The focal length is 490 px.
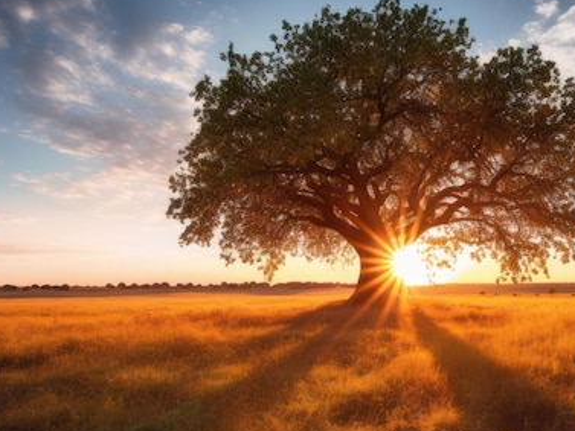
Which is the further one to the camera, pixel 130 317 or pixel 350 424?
pixel 130 317

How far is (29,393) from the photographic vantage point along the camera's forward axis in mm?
8795

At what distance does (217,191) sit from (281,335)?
8788 millimetres

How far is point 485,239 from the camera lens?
24.7 metres

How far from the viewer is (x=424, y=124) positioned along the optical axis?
22699 mm

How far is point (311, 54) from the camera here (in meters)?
21.5

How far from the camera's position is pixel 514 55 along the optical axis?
1947cm

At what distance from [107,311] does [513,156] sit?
2478 centimetres

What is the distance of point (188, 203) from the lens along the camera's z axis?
76.6 ft

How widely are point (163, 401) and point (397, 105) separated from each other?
18.2 meters

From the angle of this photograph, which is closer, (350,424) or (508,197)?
(350,424)

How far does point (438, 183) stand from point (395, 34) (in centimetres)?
779

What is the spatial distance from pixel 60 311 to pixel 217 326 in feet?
60.7

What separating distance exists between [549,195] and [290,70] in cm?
1308

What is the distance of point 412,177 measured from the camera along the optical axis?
2380cm

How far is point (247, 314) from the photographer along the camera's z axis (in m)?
22.7

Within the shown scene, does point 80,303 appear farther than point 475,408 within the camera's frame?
Yes

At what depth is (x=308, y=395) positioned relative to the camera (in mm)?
7831

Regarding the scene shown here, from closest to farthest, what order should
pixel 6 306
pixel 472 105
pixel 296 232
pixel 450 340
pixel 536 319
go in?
pixel 450 340 → pixel 536 319 → pixel 472 105 → pixel 296 232 → pixel 6 306

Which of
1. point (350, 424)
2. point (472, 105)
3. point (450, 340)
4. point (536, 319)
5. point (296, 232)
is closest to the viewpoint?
point (350, 424)

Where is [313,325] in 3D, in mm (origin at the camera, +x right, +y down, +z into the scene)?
(1058, 4288, 18889)

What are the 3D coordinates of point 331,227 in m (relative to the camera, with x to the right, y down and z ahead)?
(2.38, 0.64, 25.42)

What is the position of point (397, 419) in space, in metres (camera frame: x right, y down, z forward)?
(1.50, 2.80, 6.39)
